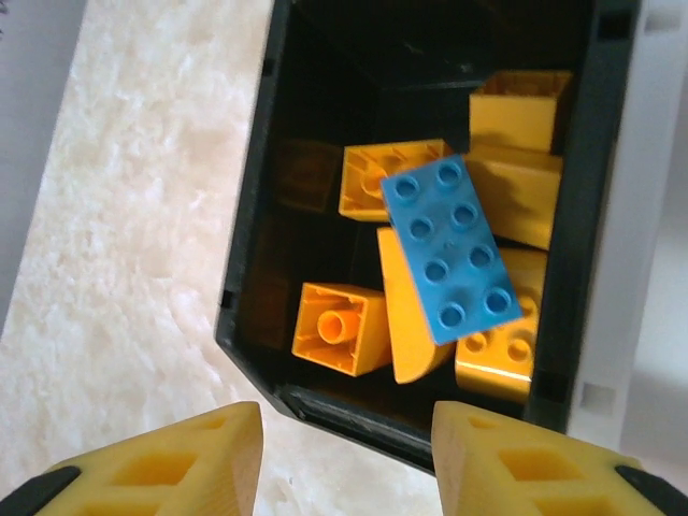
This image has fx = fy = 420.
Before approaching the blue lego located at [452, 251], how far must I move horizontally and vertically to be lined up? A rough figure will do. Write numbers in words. right: four centimetres, then up: one centimetre
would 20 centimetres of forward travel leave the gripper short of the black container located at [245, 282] no
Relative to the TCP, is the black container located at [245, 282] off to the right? no
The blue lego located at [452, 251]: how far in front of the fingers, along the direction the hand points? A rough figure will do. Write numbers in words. seven centimetres
